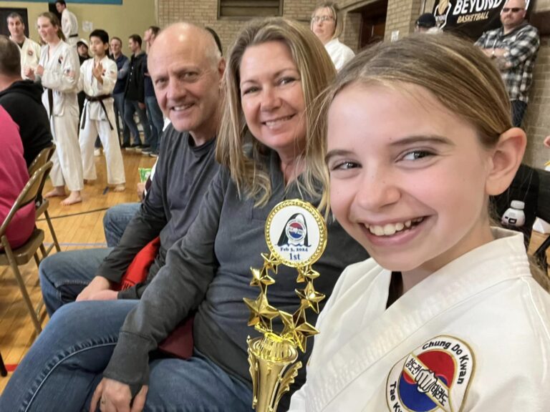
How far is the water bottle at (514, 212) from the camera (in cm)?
159.8
